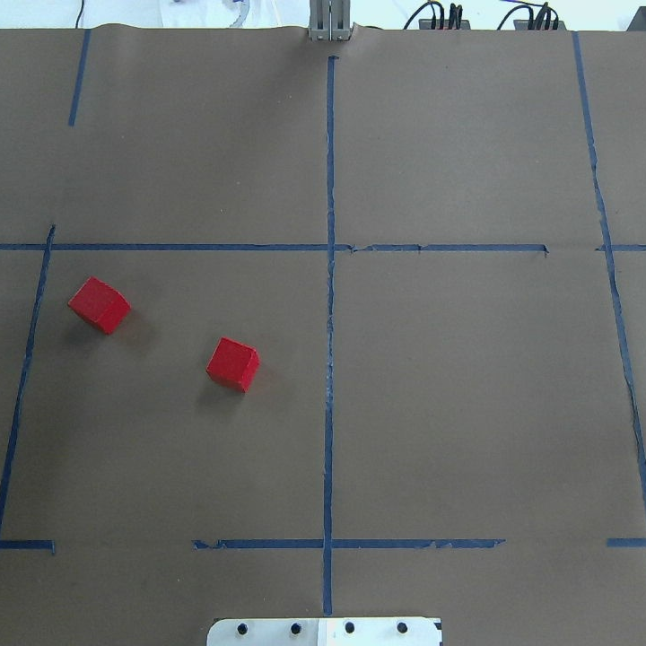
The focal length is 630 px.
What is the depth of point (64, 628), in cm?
71.9
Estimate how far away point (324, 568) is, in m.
0.749
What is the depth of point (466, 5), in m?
1.199
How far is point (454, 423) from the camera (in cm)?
81.1
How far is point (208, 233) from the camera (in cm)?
90.3
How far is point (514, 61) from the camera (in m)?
1.020
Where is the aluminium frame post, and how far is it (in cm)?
(329, 21), 99.1 cm
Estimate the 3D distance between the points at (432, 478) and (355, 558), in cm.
13.5
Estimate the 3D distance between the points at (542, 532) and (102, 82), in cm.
91.8
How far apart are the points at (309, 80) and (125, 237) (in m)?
0.385
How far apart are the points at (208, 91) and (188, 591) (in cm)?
72.7
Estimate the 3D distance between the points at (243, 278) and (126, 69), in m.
0.420
